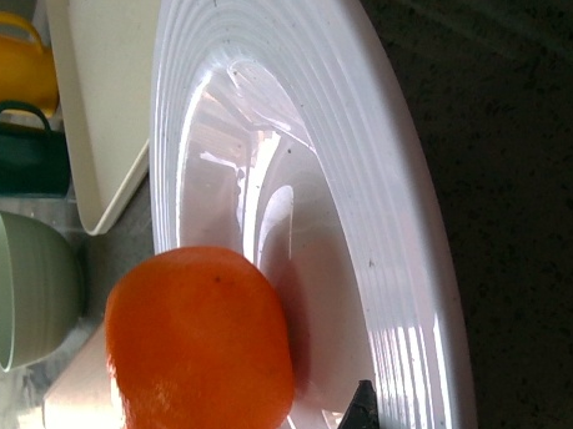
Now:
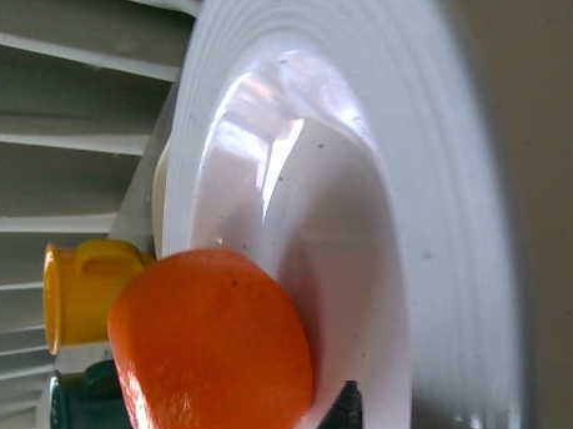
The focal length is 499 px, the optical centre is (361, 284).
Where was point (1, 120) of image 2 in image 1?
out of view
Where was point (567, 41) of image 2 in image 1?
out of view
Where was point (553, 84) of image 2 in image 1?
out of view
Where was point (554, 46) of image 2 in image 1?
out of view
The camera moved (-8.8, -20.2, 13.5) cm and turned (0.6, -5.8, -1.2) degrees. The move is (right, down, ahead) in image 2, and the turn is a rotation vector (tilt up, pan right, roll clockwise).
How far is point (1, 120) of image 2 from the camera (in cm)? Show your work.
Same point in image 1: out of view, so can't triangulate
Depth ≈ 33.1 cm
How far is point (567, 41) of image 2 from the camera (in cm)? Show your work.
Same point in image 1: out of view, so can't triangulate
Depth ≈ 10.3 cm
